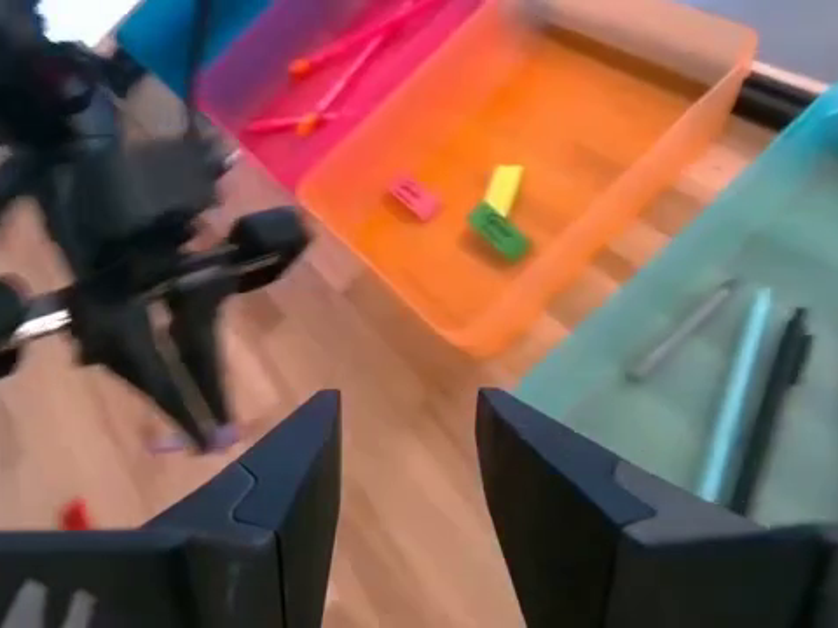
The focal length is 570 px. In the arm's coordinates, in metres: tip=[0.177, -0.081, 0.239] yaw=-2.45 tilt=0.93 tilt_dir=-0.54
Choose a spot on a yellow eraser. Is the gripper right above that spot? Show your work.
Yellow eraser: pixel (503, 185)
Going straight down, the gripper lands at: (566, 548)
Offset right in the image ≈ -0.002 m
Offset up in the image ≈ 0.250 m
Image right, in the arm's axes = (cos(yaw), sin(yaw)) = (cos(-2.45), sin(-2.45)) = (-0.770, -0.638)
Image up, in the arm's axes = (-sin(yaw), cos(yaw)) = (0.638, -0.770)
Move = offset right × image right + offset up × image up = -0.002 × (-0.770, -0.638) + 0.250 × (0.638, -0.770) = (0.161, -0.191) m
Target = tip + move = (0.177, -0.081) + (0.161, -0.191) = (0.338, -0.272) m
Distance to move = √(0.161² + (-0.191)²) = 0.250 m
Lined up (within 0.02 m)? 0.250 ≥ 0.02, so no
